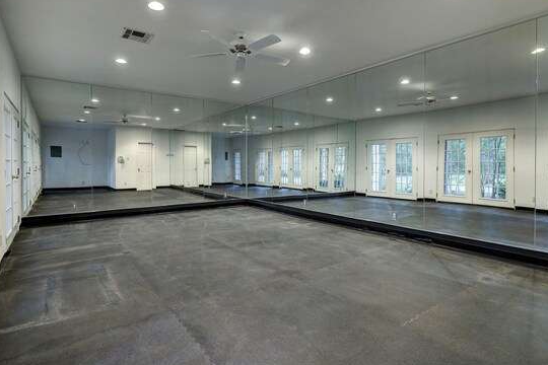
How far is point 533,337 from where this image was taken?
2268mm

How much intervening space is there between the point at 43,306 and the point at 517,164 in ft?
23.3

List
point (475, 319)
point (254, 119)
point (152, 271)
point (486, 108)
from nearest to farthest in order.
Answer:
point (475, 319)
point (152, 271)
point (486, 108)
point (254, 119)

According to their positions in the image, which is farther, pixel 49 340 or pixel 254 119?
pixel 254 119

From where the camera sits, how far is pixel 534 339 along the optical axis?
2.24m

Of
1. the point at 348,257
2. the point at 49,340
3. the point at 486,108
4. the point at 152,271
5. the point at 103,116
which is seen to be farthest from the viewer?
the point at 103,116

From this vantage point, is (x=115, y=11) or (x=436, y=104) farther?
(x=436, y=104)

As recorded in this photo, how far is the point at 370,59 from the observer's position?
5249 millimetres

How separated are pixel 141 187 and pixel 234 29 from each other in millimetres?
6962

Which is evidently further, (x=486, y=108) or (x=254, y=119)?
(x=254, y=119)

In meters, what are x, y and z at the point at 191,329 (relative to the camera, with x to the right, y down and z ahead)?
(-0.65, 1.14, 2.28)

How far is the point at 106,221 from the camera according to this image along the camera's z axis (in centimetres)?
627

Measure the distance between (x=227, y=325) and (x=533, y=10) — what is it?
5.08 meters

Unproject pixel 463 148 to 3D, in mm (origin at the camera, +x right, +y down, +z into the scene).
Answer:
(4206, -770, 6497)

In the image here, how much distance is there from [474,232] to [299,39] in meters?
4.31

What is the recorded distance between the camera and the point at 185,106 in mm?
8386

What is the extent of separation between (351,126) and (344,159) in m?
1.02

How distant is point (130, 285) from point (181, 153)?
23.0 feet

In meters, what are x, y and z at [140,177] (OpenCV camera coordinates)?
(-4.39, -0.16, 9.30)

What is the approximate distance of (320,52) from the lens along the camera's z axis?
16.1ft

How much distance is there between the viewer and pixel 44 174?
9384 mm

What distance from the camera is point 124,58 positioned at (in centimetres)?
500

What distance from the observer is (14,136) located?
4.86m
